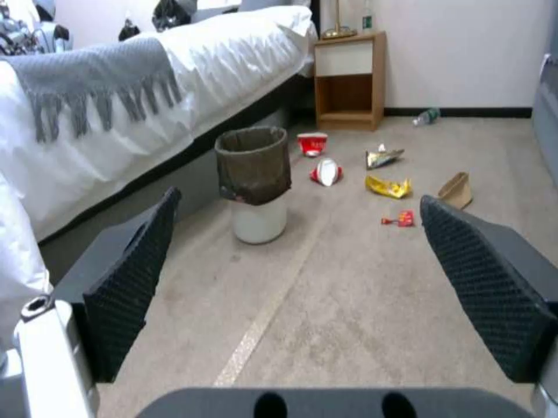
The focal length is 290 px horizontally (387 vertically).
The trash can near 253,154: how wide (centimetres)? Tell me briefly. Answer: My estimate is 23.7 centimeters.
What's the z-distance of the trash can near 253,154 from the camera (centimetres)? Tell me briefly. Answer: 85.7 centimeters from the camera.
